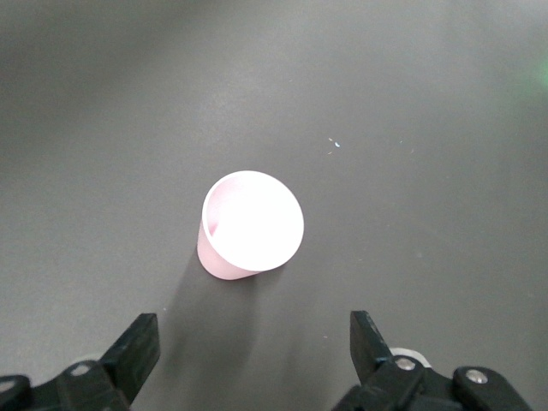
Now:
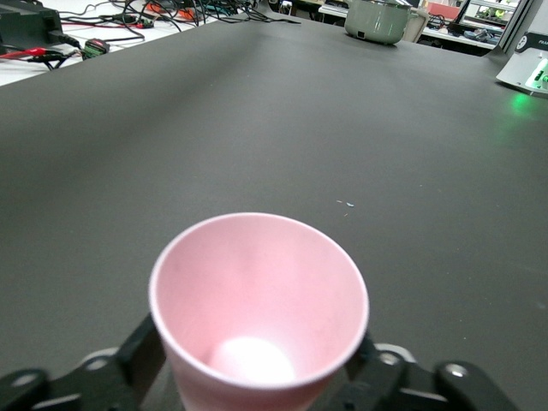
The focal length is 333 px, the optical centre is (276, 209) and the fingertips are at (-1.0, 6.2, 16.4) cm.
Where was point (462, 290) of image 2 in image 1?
[377, 232]
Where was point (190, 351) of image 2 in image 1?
[205, 225]
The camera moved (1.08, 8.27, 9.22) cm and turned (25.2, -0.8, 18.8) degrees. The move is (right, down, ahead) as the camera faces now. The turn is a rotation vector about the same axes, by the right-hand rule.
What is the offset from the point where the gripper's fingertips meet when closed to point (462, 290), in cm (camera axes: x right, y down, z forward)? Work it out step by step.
Same point in image 1: (377, 232)
Lens distortion: small
Without the rotation = (377, 232) rotated by (-25.2, 0.8, -18.8) degrees = (422, 350)
Disparity in y = 350 - 290 = 60 px
Pixels from centre = 350 - 209 = 141 px
Depth = (focal length * move down - pixels from centre * move ahead) / disparity = (333 * 8.27 - 141 * 9.22) / 60 = (2753.91 - 1300.02) / 60 = 1453.89 / 60 = 24.2 cm
Right of the camera: about 13.7 cm
Down from the camera: about 6.0 cm
Offset = (right, down, depth) - fingertips = (13.7, 6.0, 24.2) - (-1.0, 6.2, 16.4) = (14.7, -0.2, 7.8) cm
Would closing now pinch that exact spot? no
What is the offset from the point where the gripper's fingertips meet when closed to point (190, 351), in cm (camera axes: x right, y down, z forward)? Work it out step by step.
Same point in image 1: (205, 225)
Lens distortion: small
Without the rotation = (205, 225) rotated by (-25.2, 0.8, -18.8) degrees = (237, 409)
Disparity in y = 409 - 351 = 58 px
Pixels from centre = 409 - 209 = 200 px
Depth = (focal length * move down - pixels from centre * move ahead) / disparity = (333 * 8.27 - 200 * 9.22) / 58 = (2753.91 - 1844) / 58 = 909.91 / 58 = 15.7 cm
Right of the camera = (x - centre x) * depth / focal length = (190 - 276) * 15.7 / 333 = -4.1 cm
Down from the camera = (y - centre y) * depth / focal length = (351 - 209) * 15.7 / 333 = 6.7 cm
Offset = (right, down, depth) - fingertips = (-4.1, 6.7, 15.7) - (-1.0, 6.2, 16.4) = (-3.1, 0.5, -0.7) cm
Would closing now pinch that exact spot? maybe
